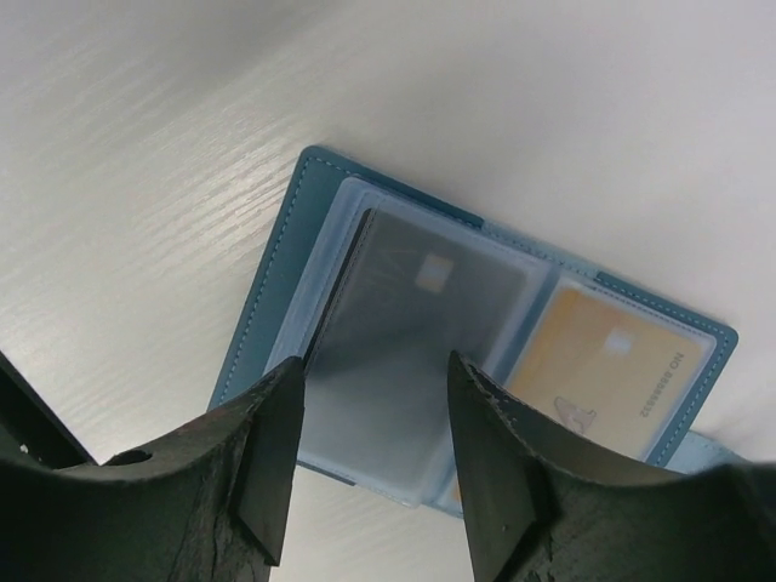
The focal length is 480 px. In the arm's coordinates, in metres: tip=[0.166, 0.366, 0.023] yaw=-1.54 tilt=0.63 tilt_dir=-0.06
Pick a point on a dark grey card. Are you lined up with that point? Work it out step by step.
Dark grey card: at (412, 321)
Going straight down, the gripper lands at: (375, 354)
Gap right in the picture ≈ 0.012 m
Gap up in the picture ≈ 0.011 m
Picture right, in the arm's axes = (cos(yaw), sin(yaw)) = (cos(-1.54), sin(-1.54)) = (0.031, -1.000)
Picture up, in the arm's axes = (-sin(yaw), cos(yaw)) = (1.000, 0.031)
Move = gap right × picture right + gap up × picture up = 0.012 × (0.031, -1.000) + 0.011 × (1.000, 0.031) = (0.011, -0.012) m
New position = tip + move = (0.166, 0.366) + (0.011, -0.012) = (0.177, 0.354) m
Length of the move = √(0.011² + (-0.012)²) = 0.016 m
Lined up (within 0.02 m)? 0.016 < 0.02, so yes
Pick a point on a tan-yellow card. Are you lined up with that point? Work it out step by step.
Tan-yellow card: at (606, 364)
Going straight down, the gripper lands at: (375, 354)
Gap right in the picture ≈ 0.078 m
Gap up in the picture ≈ -0.005 m
Picture right, in the arm's axes = (cos(yaw), sin(yaw)) = (cos(-1.54), sin(-1.54)) = (0.031, -1.000)
Picture up, in the arm's axes = (-sin(yaw), cos(yaw)) = (1.000, 0.031)
Move = gap right × picture right + gap up × picture up = 0.078 × (0.031, -1.000) + (-0.005) × (1.000, 0.031) = (-0.003, -0.078) m
New position = tip + move = (0.166, 0.366) + (-0.003, -0.078) = (0.163, 0.288) m
Length of the move = √((-0.003)² + (-0.078)²) = 0.078 m
Lined up (within 0.02 m)? 0.078 ≥ 0.02, so no
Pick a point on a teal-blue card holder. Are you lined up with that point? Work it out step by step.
Teal-blue card holder: at (261, 309)
Going straight down, the gripper lands at: (375, 354)
Gap right in the picture ≈ -0.036 m
Gap up in the picture ≈ 0.014 m
Picture right, in the arm's axes = (cos(yaw), sin(yaw)) = (cos(-1.54), sin(-1.54)) = (0.031, -1.000)
Picture up, in the arm's axes = (-sin(yaw), cos(yaw)) = (1.000, 0.031)
Move = gap right × picture right + gap up × picture up = -0.036 × (0.031, -1.000) + 0.014 × (1.000, 0.031) = (0.013, 0.036) m
New position = tip + move = (0.166, 0.366) + (0.013, 0.036) = (0.179, 0.402) m
Length of the move = √(0.013² + 0.036²) = 0.038 m
Lined up (within 0.02 m)? 0.038 ≥ 0.02, so no
